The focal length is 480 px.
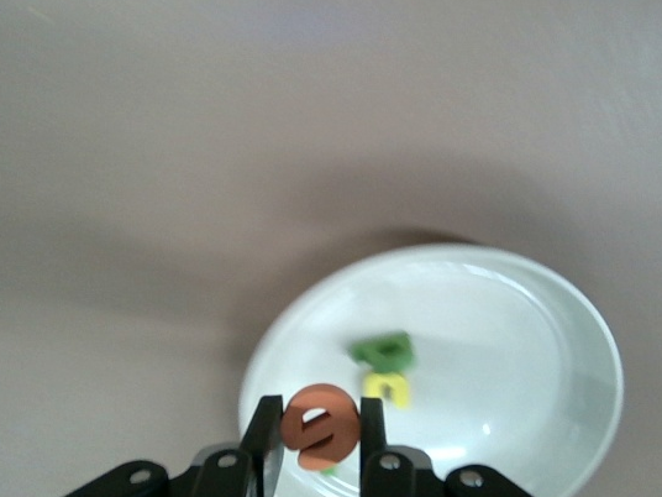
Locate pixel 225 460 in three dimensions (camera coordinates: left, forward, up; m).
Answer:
(0.026, 0.118, -0.052)

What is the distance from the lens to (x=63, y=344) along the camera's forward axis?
0.839 ft

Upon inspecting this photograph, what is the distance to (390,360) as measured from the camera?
24.5 cm

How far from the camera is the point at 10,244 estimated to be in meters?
0.23

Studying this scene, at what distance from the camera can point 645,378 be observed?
0.27m

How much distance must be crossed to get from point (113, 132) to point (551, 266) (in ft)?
0.72

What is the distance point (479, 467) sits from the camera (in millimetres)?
109

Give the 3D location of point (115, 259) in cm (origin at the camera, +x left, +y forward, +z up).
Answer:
(10.5, 23.9, -0.5)

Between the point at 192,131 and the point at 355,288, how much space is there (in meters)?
0.10

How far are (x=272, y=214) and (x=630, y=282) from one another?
0.626ft

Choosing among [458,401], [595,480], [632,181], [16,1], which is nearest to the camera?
[16,1]

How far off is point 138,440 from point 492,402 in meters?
0.20

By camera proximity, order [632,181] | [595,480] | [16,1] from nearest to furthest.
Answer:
1. [16,1]
2. [632,181]
3. [595,480]

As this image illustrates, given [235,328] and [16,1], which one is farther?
[235,328]

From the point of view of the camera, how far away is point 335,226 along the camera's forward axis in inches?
9.17

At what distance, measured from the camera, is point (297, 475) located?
271 millimetres

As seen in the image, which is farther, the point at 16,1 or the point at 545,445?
the point at 545,445

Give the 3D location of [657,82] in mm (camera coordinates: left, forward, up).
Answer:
(-149, 209, 76)

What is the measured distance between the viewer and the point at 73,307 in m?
0.25

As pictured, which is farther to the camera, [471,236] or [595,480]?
[595,480]

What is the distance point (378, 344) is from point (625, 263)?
0.446 feet

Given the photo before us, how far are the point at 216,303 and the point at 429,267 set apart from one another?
0.11 meters

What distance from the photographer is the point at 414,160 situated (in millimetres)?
222
